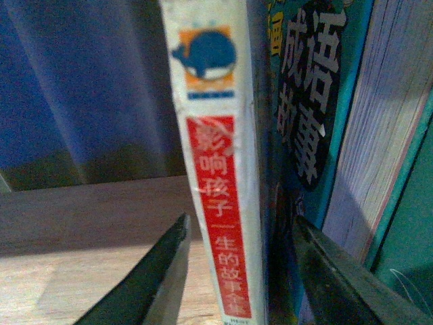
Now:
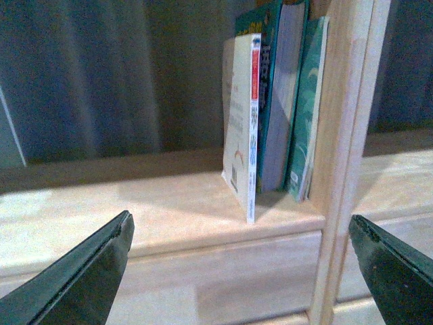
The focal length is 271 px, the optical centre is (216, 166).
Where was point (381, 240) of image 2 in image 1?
on the gripper
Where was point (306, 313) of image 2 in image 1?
out of view
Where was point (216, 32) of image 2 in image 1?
out of view
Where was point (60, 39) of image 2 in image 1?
out of view
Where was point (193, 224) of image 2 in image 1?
out of view
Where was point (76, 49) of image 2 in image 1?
[17, 23]
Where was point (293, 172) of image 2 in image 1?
hidden
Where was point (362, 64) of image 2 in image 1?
out of view
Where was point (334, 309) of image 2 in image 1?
out of view
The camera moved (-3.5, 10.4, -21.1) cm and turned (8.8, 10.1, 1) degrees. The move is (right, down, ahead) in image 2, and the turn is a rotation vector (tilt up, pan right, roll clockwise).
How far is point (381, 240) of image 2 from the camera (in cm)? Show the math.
Match in image 1: it moves with the camera, so can't triangulate
Depth ~ 8.4 cm
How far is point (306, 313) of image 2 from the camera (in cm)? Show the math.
Match in image 1: out of view, so can't triangulate
Depth ~ 39.9 cm
